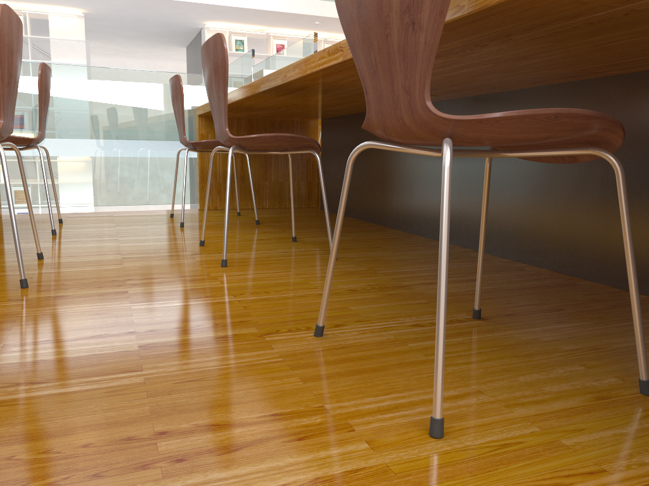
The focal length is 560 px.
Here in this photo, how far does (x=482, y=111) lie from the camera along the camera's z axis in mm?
1984

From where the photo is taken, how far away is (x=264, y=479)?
1.96 feet

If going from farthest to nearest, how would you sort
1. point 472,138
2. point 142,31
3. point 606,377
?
point 142,31 > point 606,377 > point 472,138

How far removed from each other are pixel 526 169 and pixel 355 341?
3.41 feet

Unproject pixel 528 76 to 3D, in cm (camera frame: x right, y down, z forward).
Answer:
(55, -45, 151)

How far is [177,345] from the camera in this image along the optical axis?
1.01m

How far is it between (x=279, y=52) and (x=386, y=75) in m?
3.70

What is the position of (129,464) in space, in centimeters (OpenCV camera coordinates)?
(-22, 25, 62)

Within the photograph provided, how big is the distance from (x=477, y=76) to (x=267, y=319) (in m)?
0.89

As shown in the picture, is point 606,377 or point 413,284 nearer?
point 606,377

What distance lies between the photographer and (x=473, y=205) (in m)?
2.06

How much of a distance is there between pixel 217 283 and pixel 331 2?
7.66 m

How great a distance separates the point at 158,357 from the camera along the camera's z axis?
95 cm

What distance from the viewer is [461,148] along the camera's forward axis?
2113 mm

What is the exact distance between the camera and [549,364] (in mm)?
940

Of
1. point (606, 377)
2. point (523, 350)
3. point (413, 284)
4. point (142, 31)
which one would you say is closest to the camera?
point (606, 377)

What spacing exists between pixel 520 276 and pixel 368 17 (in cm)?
103

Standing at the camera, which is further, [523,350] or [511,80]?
[511,80]

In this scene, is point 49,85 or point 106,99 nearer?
point 49,85

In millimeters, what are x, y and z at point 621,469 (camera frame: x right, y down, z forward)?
(330, 252, 625)

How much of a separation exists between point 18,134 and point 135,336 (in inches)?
94.7

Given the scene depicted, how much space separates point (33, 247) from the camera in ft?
6.61

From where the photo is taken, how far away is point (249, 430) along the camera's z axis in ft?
2.30
